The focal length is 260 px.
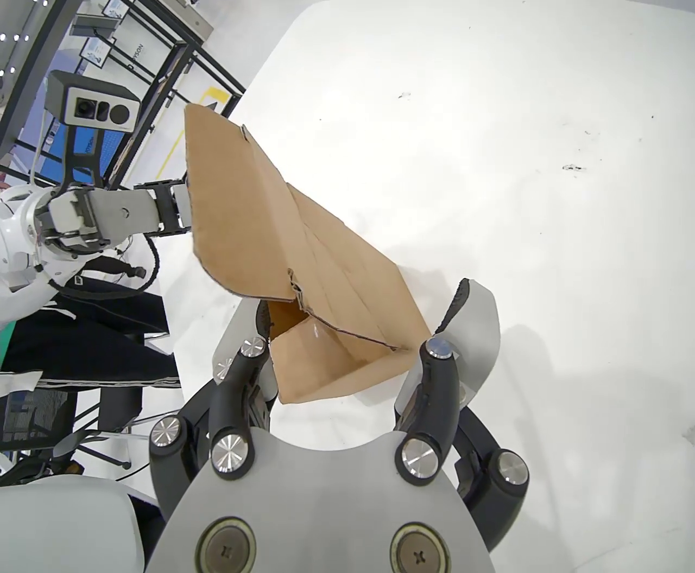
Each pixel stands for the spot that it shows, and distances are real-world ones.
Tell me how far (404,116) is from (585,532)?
12.86 inches

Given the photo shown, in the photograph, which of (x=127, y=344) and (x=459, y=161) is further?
(x=127, y=344)

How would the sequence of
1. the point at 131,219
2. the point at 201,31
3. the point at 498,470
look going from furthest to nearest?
the point at 201,31 → the point at 131,219 → the point at 498,470

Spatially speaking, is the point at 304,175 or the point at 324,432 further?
the point at 304,175

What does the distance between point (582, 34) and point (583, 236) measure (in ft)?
0.549

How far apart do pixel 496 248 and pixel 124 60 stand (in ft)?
12.868

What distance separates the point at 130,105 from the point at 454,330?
316 mm

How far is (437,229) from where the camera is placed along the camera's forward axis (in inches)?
8.11

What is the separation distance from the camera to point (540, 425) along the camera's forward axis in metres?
0.138

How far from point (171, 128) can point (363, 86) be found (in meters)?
3.163

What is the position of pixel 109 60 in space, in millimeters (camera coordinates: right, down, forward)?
(-2263, -2165, 2425)

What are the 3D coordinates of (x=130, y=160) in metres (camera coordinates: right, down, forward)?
(-0.856, -0.481, 1.062)

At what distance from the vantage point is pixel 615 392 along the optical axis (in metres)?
0.122

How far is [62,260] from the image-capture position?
9.63 inches

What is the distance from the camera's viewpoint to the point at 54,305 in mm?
702

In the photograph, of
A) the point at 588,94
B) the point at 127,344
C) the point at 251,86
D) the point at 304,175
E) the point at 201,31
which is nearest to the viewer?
the point at 588,94

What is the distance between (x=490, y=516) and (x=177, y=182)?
0.289m

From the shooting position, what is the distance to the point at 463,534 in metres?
0.048

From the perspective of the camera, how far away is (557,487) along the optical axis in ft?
0.410

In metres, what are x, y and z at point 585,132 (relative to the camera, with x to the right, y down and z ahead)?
(0.166, -0.095, 0.160)

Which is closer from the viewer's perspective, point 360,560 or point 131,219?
point 360,560

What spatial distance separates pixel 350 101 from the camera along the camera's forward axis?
1.020ft

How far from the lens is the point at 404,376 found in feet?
0.625
